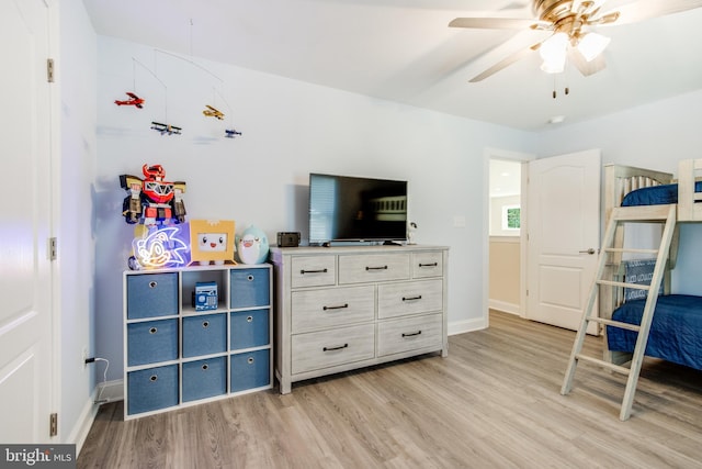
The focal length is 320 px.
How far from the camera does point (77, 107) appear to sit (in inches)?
67.4

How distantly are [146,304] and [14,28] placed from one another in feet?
4.72

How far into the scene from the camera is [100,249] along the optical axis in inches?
83.5

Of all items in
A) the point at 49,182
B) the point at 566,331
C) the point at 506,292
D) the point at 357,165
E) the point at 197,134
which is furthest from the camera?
the point at 506,292

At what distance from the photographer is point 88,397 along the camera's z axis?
74.7 inches

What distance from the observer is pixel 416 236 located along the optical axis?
11.1 feet

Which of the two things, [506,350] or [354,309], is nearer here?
[354,309]

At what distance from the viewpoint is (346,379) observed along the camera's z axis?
2.46 metres

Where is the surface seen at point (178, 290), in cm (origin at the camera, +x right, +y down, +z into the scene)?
(-110, 36, 202)

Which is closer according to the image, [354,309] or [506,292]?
[354,309]

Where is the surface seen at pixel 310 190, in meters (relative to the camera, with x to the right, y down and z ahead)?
(-0.32, -0.36, 2.56)

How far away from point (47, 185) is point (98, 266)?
39.9 inches

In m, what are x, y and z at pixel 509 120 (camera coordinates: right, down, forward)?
(1.86, -1.34, 3.71)

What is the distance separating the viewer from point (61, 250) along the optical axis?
146 centimetres

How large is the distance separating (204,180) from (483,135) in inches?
123

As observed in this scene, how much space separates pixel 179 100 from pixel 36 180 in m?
1.40

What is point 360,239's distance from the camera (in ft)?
9.16

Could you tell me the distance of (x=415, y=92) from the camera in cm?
302

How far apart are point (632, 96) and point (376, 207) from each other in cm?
275

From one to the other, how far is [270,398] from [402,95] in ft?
9.33

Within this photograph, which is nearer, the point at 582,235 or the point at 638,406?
the point at 638,406

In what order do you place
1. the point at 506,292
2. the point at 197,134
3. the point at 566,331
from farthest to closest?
the point at 506,292 → the point at 566,331 → the point at 197,134

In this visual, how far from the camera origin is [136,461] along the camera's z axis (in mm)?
1568
